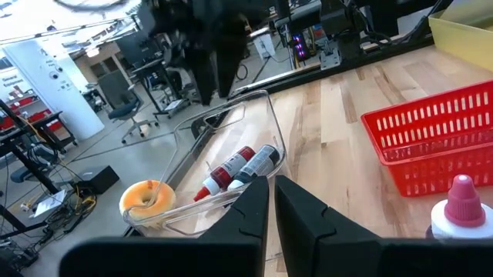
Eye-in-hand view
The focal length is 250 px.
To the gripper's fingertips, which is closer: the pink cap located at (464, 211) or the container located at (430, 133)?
The pink cap.
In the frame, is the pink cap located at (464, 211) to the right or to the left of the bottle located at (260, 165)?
Right.
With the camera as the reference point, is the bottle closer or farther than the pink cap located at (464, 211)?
Farther.
